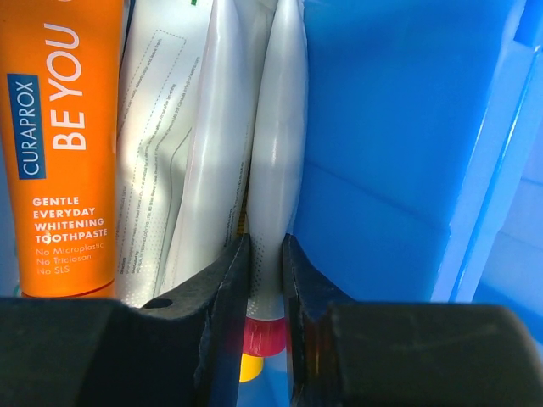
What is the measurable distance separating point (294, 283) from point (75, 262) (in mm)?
74

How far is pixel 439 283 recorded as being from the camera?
94 millimetres

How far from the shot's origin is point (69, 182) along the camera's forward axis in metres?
0.107

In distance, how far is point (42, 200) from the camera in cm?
10.4

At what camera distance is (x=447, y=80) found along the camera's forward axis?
8.8 cm

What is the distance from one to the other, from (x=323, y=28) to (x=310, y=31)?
0.011m

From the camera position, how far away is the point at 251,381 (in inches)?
7.47

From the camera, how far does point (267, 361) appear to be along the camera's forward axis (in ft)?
0.644

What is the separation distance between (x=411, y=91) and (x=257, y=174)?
0.063 meters

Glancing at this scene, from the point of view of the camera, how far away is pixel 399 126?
104mm

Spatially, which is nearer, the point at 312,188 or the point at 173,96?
the point at 173,96

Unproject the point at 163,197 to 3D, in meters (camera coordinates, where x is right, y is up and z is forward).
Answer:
(-0.048, 0.001, 0.138)

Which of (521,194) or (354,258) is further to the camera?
(521,194)

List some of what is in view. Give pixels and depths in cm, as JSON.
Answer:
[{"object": "silvery toothpaste tube", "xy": [277, 144], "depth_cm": 12.8}]

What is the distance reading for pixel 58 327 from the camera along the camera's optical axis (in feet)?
0.106

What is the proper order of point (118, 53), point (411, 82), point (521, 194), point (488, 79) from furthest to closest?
point (521, 194)
point (118, 53)
point (411, 82)
point (488, 79)

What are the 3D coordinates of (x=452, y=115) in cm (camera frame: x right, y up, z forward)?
(4.6, 2.2, 8.6)
